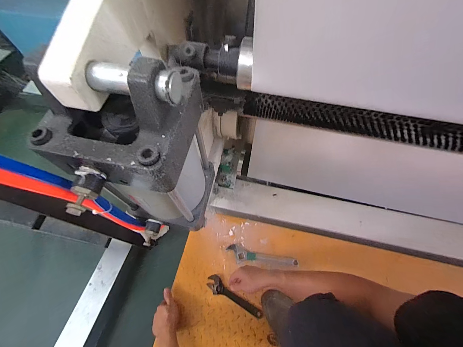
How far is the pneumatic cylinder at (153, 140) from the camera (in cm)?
30.0
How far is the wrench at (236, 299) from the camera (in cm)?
68.0
